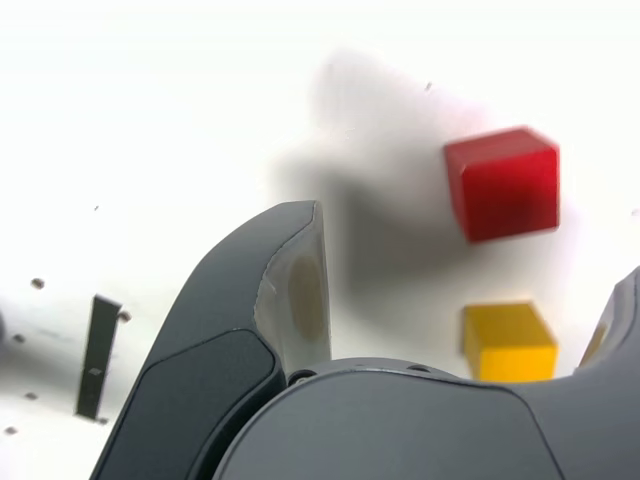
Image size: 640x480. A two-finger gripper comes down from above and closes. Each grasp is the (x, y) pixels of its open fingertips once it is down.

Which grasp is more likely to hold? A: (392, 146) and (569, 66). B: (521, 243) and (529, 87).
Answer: B

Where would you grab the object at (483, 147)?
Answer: [[429, 191], [561, 163]]

